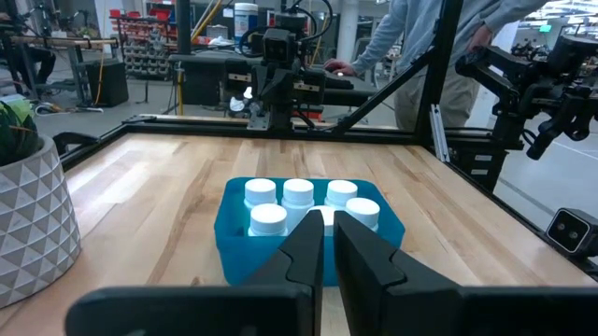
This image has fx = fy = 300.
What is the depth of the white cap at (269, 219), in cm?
28.3
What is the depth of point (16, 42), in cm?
332.0
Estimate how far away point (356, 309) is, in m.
0.08
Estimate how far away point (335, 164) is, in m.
0.66
